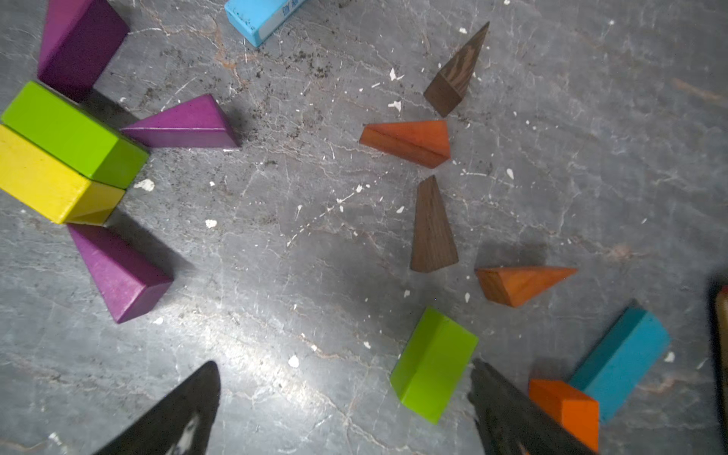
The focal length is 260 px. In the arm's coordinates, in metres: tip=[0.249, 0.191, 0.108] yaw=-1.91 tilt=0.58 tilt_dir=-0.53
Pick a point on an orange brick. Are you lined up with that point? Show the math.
Orange brick: pixel (567, 406)
Where the gripper would land: (336, 314)
Error right in the image ~ 0.162 m
Error up in the image ~ -0.057 m
Image right, in the arm's axes = (cos(yaw), sin(yaw)) = (cos(-1.91), sin(-1.91)) = (-0.333, -0.943)
Image up, in the arm's axes = (-sin(yaw), cos(yaw)) = (0.943, -0.333)
Move = error right * image right + error up * image up = 0.162 * (-0.333, -0.943) + (-0.057) * (0.943, -0.333) = (-0.108, -0.134) m
New position = tip + move = (0.249, 0.191) + (-0.108, -0.134) = (0.141, 0.057) m
Length of the move = sqrt((-0.108)**2 + (-0.134)**2) = 0.172 m
Lined up (within 0.02 m)? 0.172 >= 0.02, so no
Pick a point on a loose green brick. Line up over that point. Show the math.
Loose green brick: pixel (433, 363)
Where the gripper would land: (336, 314)
Error right in the image ~ 0.063 m
Error up in the image ~ -0.025 m
Image right, in the arm's axes = (cos(yaw), sin(yaw)) = (cos(-1.91), sin(-1.91)) = (-0.333, -0.943)
Image up, in the arm's axes = (-sin(yaw), cos(yaw)) = (0.943, -0.333)
Move = error right * image right + error up * image up = 0.063 * (-0.333, -0.943) + (-0.025) * (0.943, -0.333) = (-0.045, -0.051) m
New position = tip + move = (0.249, 0.191) + (-0.045, -0.051) = (0.204, 0.140) m
Length of the move = sqrt((-0.045)**2 + (-0.051)**2) = 0.068 m
Lined up before the move (within 0.02 m)? 0.068 >= 0.02, so no
